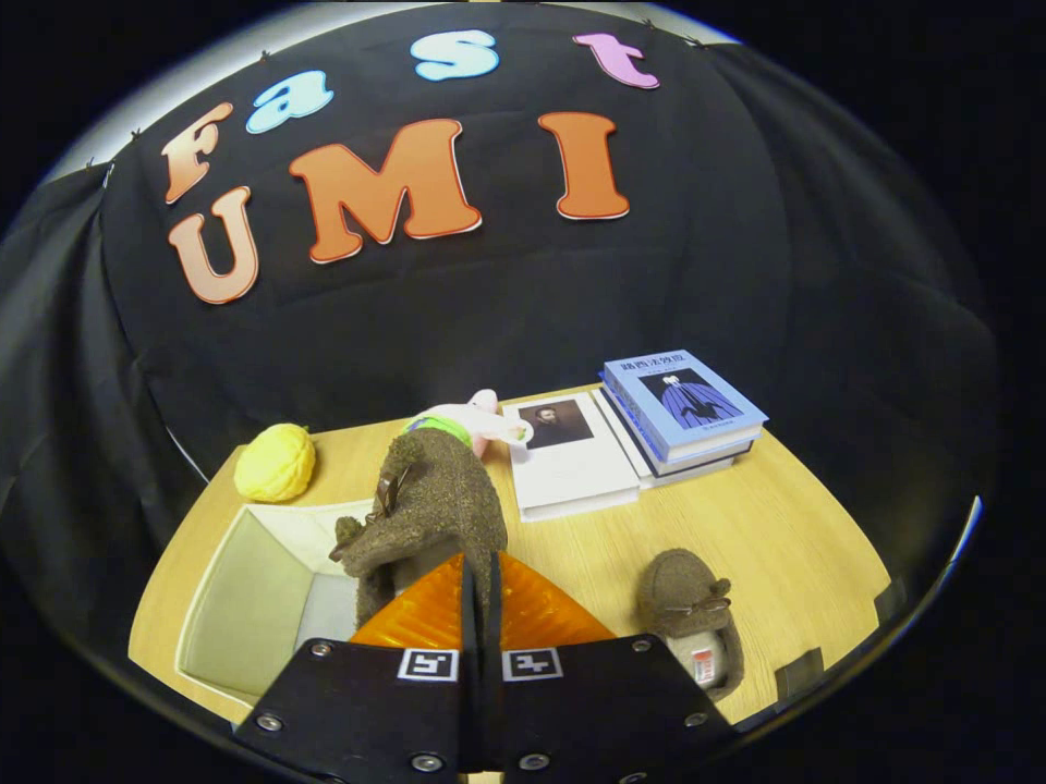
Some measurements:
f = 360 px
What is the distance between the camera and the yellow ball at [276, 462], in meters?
0.540 m
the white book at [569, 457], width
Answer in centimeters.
16.0 cm
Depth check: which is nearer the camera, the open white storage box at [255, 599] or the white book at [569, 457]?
the open white storage box
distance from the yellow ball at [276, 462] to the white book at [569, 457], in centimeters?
48.1 cm
